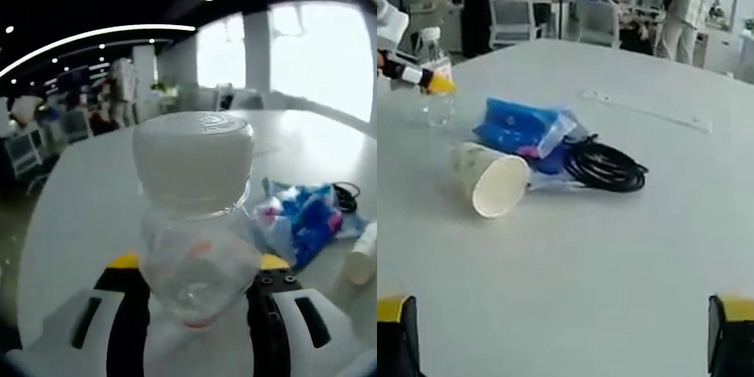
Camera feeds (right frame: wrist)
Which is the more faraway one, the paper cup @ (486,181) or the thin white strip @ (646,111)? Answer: The thin white strip.
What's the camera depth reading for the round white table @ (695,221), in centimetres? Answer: About 32.6 cm.
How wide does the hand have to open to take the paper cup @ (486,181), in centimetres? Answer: About 8.2 cm.
